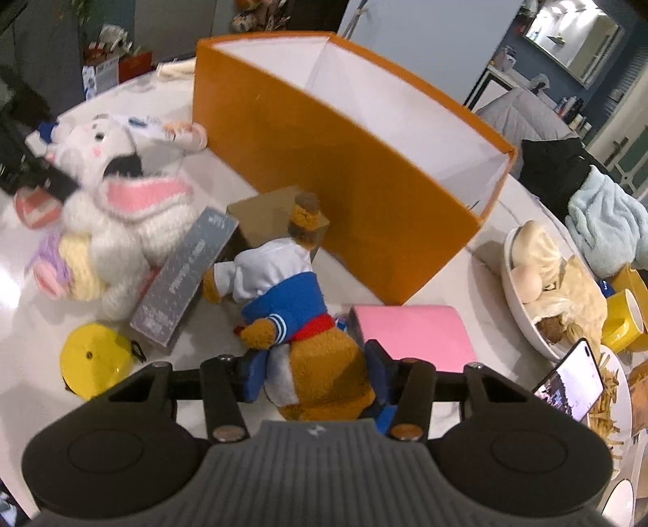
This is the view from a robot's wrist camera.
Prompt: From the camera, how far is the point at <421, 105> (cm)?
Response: Approx. 32.4 centimetres.

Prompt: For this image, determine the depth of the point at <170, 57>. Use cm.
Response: Approx. 177.3 centimetres.

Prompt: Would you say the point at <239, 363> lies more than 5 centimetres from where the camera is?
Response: Yes.

